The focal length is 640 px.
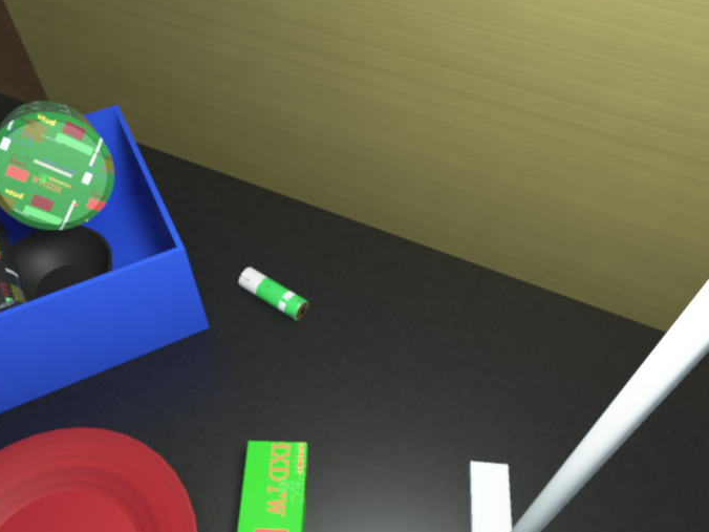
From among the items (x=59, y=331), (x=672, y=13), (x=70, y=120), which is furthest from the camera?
(x=672, y=13)

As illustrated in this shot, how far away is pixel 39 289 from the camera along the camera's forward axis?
62.6 centimetres

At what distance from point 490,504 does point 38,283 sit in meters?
0.469

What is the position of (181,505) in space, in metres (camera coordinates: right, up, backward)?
(-0.133, -0.185, -0.493)

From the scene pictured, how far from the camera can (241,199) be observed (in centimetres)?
71.1

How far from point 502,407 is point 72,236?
0.446 metres

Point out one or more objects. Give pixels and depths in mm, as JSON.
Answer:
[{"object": "jar", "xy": [49, 167], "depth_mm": 476}, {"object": "battery", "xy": [273, 293], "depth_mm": 613}]

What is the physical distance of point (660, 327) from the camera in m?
0.909

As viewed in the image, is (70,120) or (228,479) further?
(228,479)

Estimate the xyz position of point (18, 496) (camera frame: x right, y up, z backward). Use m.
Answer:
(-0.268, -0.184, -0.506)

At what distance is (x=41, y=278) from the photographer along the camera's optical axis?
63.4 centimetres

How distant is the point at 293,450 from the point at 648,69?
0.499 m

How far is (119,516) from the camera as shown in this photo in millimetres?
501

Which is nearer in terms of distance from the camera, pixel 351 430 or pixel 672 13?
pixel 351 430

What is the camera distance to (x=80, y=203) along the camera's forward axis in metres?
0.492

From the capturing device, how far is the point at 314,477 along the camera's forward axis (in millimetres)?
527

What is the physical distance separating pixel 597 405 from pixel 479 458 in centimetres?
11.9

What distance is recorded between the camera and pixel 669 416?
56.7 centimetres
